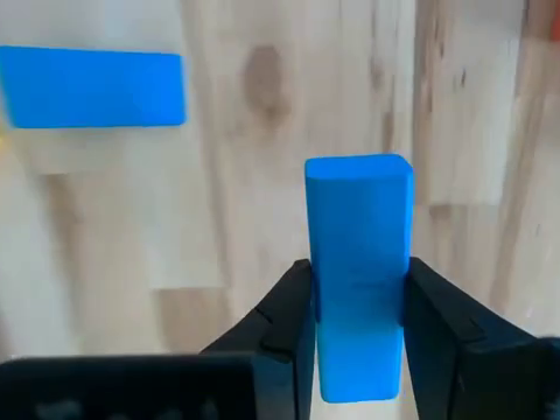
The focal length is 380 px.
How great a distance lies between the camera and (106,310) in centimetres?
21.6

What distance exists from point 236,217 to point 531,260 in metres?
0.150

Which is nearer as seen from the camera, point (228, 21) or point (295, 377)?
point (295, 377)

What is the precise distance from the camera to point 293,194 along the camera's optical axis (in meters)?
0.182

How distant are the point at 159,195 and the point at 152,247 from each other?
0.029 meters

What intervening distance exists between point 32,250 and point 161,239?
70 mm

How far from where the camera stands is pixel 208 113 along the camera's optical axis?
0.575 feet

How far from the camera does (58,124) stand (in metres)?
0.161

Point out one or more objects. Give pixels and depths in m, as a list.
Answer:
- blue bar (358,263): 0.090 m

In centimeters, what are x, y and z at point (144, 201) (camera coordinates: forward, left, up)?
(19.3, 6.6, 0.4)

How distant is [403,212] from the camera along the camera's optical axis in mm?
84

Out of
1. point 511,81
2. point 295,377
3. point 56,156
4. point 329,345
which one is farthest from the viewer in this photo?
point 56,156

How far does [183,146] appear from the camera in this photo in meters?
0.182

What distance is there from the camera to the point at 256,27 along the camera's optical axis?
0.161 meters

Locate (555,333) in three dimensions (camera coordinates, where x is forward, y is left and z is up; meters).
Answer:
(0.189, -0.149, -0.067)

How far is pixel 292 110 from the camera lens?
17.0 cm

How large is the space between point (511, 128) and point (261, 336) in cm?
15.5

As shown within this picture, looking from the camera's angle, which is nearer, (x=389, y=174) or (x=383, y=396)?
(x=389, y=174)
